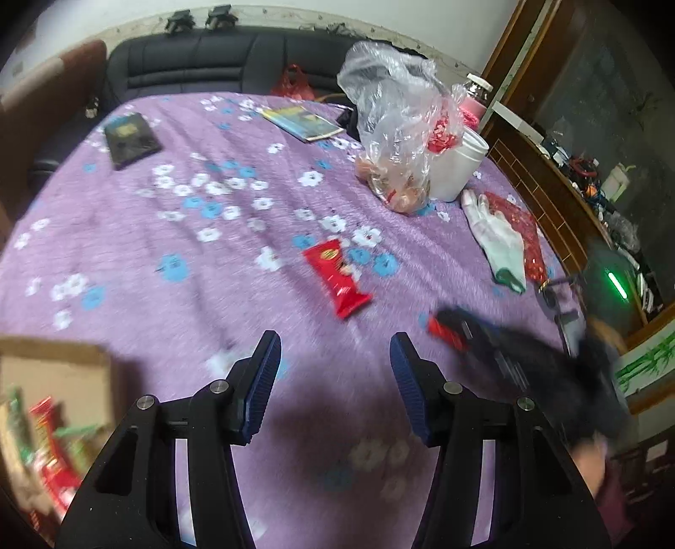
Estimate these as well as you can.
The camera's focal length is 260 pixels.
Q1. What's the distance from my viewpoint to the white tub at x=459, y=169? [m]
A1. Roughly 0.293 meters

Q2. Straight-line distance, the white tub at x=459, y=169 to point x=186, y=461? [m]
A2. Roughly 0.407 meters

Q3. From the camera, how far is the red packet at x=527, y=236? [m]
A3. Roughly 0.343 meters

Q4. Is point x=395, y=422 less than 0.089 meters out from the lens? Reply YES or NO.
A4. NO

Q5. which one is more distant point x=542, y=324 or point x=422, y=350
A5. Point x=542, y=324

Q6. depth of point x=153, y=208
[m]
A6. Roughly 0.208 meters

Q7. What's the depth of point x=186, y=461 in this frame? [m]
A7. Roughly 0.115 meters

